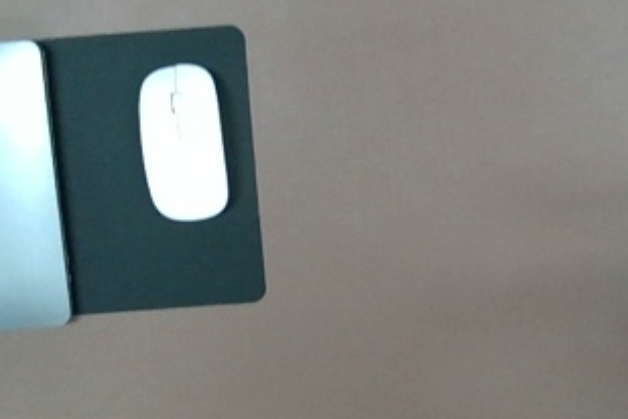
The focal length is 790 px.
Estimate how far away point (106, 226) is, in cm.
59.2
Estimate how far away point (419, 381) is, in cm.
60.9
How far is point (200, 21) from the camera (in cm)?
58.0
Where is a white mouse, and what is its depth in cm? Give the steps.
Position in the image: (179, 123)
Opposite edges: (172, 66), (192, 220)
Apparent size = √((192 − 172)² + (220 − 66)²) = 155 px
Physical size ≈ 11.3 cm
Depth = focal length × physical size / apparent size = 790 × 11.3 / 155 = 57.6 cm
